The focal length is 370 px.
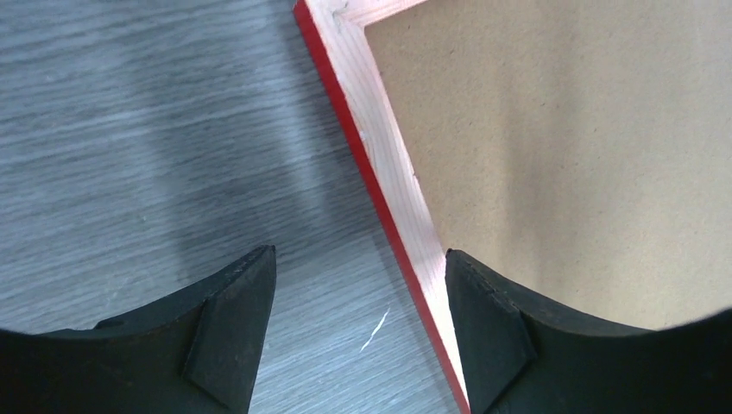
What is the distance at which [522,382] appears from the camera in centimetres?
7.7

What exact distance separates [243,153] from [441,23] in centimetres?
9.1

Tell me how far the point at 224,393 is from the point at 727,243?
1.118 ft

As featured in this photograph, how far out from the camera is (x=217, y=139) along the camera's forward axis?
0.439ft

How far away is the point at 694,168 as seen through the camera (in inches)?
8.91

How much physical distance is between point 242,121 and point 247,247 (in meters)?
0.049

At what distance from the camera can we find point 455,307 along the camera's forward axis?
0.131 m

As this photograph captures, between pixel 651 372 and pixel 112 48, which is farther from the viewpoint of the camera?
pixel 112 48

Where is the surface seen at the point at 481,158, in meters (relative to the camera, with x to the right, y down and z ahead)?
(0.052, -0.023, 0.167)

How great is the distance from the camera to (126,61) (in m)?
0.118

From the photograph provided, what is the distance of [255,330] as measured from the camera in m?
0.121

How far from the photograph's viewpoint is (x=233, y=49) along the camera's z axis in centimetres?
12.8

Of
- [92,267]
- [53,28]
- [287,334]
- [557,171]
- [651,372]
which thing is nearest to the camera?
[651,372]

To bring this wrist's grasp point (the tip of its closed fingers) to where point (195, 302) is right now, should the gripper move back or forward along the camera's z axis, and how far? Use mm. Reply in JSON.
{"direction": "back", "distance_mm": 61}

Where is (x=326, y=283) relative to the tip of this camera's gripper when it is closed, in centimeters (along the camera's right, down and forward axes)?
(-1.5, 1.5, 1.6)

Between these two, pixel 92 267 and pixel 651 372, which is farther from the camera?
pixel 92 267

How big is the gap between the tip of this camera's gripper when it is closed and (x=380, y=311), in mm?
45

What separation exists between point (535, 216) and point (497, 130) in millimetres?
52

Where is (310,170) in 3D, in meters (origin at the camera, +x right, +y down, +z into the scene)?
(-0.022, -0.016, 0.149)

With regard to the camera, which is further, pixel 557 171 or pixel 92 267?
pixel 557 171

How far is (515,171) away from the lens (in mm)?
176

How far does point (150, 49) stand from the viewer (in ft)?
0.393

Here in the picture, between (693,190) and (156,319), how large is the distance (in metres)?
0.296

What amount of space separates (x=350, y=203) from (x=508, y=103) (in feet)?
0.271

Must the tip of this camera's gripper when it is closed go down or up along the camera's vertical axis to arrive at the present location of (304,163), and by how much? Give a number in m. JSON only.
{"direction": "up", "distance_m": 0.036}

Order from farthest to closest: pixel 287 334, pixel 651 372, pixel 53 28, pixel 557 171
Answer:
pixel 557 171 > pixel 287 334 > pixel 53 28 > pixel 651 372

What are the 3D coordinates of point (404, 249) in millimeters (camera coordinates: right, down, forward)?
(17, 18, 163)
